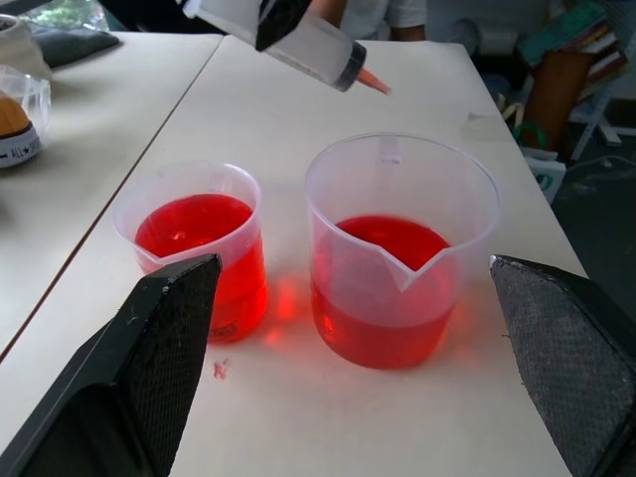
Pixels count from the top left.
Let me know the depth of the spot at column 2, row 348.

0.233m

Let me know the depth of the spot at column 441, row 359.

0.225m

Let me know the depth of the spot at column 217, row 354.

0.229m

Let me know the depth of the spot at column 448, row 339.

0.235m

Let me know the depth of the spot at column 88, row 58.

0.561m

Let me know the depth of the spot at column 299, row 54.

0.213m

